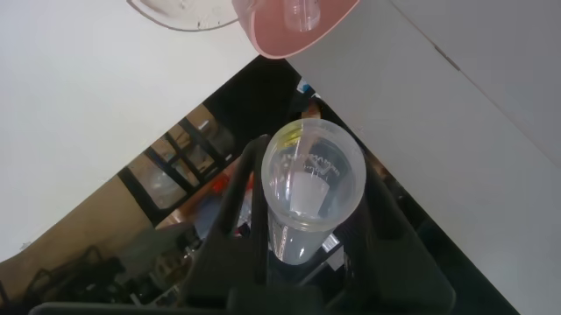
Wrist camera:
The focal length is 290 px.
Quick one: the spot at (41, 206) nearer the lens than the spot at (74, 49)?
No
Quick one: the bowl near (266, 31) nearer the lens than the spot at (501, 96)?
Yes
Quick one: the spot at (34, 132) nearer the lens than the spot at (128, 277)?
Yes
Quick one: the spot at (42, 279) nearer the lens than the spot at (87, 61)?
No
